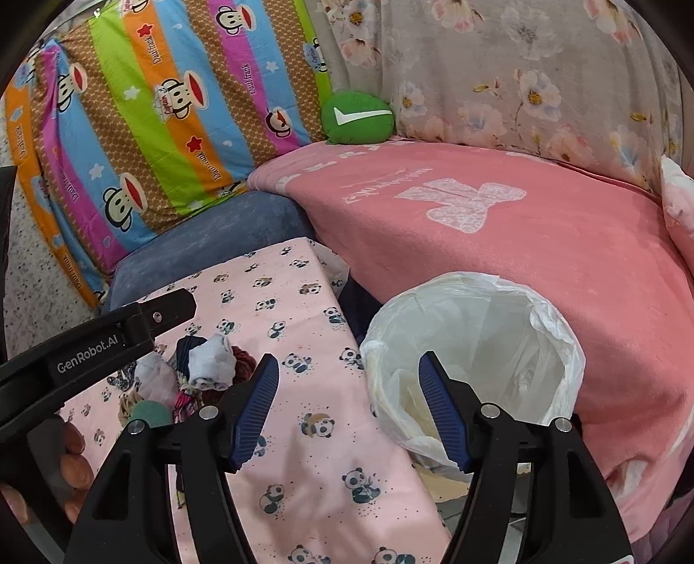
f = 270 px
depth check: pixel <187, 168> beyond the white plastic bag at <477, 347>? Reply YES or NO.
YES

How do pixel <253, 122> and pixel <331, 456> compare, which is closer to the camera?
pixel <331, 456>

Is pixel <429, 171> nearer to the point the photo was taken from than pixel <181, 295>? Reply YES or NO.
NO

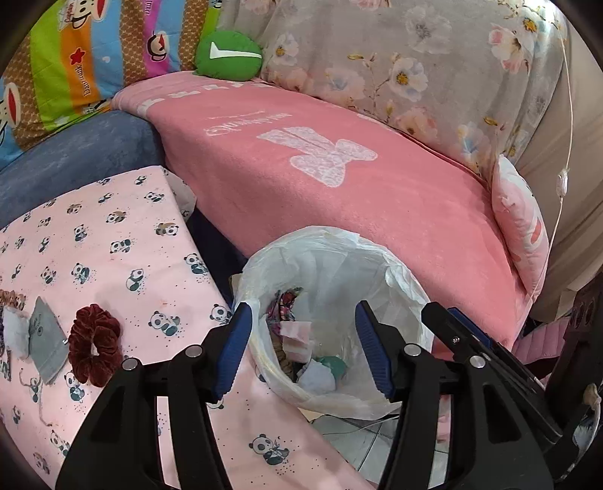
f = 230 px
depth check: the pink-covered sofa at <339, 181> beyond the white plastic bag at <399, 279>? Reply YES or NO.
YES

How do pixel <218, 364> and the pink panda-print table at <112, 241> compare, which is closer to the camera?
pixel <218, 364>

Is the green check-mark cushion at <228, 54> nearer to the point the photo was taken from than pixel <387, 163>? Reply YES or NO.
NO

